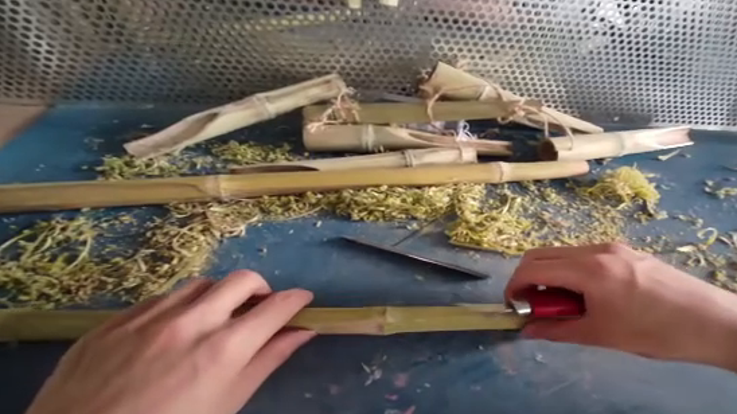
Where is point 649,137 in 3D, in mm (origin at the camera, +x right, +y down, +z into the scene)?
(345, -114, 463)

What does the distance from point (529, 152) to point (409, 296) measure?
0.295 metres

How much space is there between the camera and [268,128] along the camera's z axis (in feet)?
1.737

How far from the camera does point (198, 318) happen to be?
229 millimetres

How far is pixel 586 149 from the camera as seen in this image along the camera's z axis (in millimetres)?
448

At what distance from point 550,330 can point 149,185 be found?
34.6 cm

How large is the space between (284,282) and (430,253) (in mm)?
117

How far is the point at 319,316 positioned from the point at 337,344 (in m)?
0.029

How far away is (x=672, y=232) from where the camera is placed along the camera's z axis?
14.37 inches

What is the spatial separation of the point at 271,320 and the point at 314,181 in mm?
194

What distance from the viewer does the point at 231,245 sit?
0.367 meters

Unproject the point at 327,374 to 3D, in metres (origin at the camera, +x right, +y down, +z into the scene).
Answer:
(-0.024, 0.139, 0.270)

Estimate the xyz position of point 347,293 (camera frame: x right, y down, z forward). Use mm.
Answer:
(-14, 87, 327)

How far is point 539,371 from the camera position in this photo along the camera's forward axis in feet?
0.855

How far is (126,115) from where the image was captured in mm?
547

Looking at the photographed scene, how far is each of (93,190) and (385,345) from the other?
282mm

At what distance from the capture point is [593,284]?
8.79 inches

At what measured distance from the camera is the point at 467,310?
0.913 ft

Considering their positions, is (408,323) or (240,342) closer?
(240,342)
